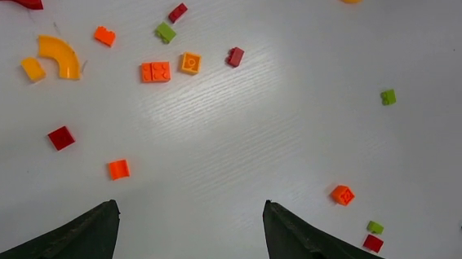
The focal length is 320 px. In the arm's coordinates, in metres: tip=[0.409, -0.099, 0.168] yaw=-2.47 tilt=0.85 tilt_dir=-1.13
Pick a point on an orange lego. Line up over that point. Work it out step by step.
Orange lego: pixel (343, 195)
Where the gripper would land: (155, 180)
Error right in the picture ≈ 0.204 m
Error up in the picture ≈ -0.023 m
Picture right, in the arm's axes = (cos(yaw), sin(yaw)) = (cos(-2.47), sin(-2.47)) = (-0.783, -0.622)
Picture up, in the arm's axes = (-sin(yaw), cos(yaw)) = (0.622, -0.783)
Move = error right * picture right + error up * picture up = 0.204 * (-0.783, -0.622) + (-0.023) * (0.622, -0.783) = (-0.174, -0.109) m
Target = tip + move = (0.409, -0.099) + (-0.174, -0.109) = (0.235, -0.208) m
Length of the move = sqrt((-0.174)^2 + (-0.109)^2) = 0.205 m
Lined up to begin with (within 0.02 m)? 0.205 >= 0.02, so no
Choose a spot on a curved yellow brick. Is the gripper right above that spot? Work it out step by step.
Curved yellow brick: pixel (52, 47)
Where the gripper would land: (155, 180)
Error right in the picture ≈ -0.083 m
Error up in the picture ≈ 0.114 m
Picture right, in the arm's axes = (cos(yaw), sin(yaw)) = (cos(-2.47), sin(-2.47)) = (-0.783, -0.622)
Picture up, in the arm's axes = (-sin(yaw), cos(yaw)) = (0.622, -0.783)
Move = error right * picture right + error up * picture up = -0.083 * (-0.783, -0.622) + 0.114 * (0.622, -0.783) = (0.136, -0.038) m
Target = tip + move = (0.409, -0.099) + (0.136, -0.038) = (0.545, -0.137) m
Length of the move = sqrt(0.136^2 + (-0.038)^2) = 0.141 m
Lined up (within 0.02 m)? 0.141 >= 0.02, so no
